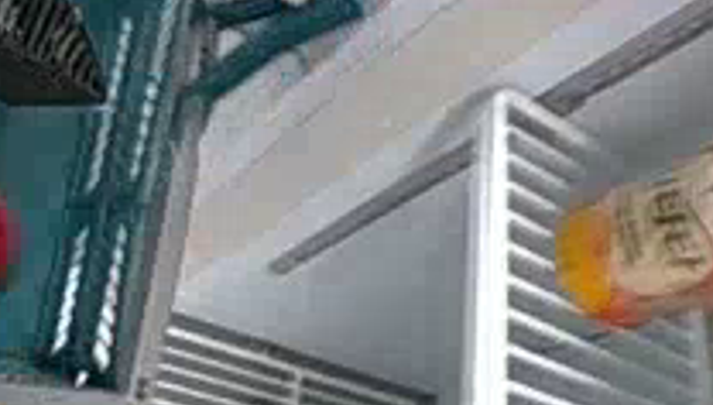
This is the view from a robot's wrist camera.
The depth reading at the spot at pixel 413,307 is 0.658 m.
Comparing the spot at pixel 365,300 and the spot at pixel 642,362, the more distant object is the spot at pixel 365,300.
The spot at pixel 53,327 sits 0.299 m from the camera.
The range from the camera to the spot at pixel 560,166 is 0.403 m.
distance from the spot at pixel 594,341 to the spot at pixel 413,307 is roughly 0.298 m
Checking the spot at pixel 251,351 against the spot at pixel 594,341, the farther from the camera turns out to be the spot at pixel 251,351.
